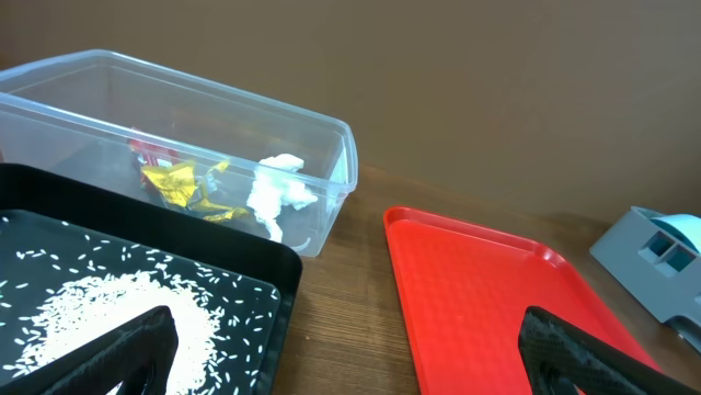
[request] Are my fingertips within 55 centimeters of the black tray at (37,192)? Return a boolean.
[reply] True
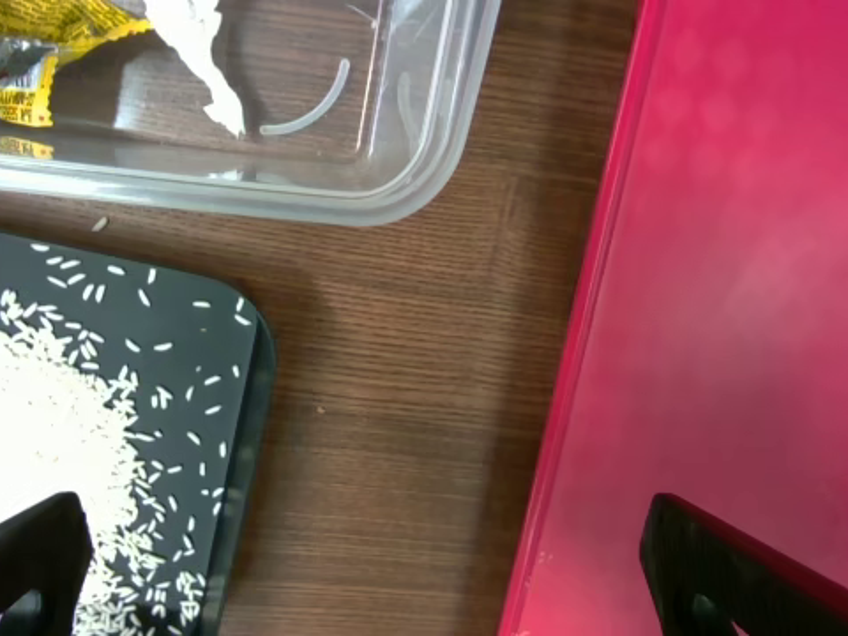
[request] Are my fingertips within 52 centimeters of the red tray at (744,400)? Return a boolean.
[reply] True
